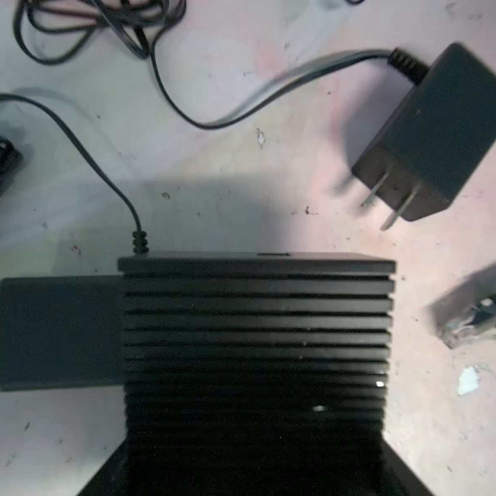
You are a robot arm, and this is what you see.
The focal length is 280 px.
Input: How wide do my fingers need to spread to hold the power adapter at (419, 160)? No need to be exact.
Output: around 0.04 m
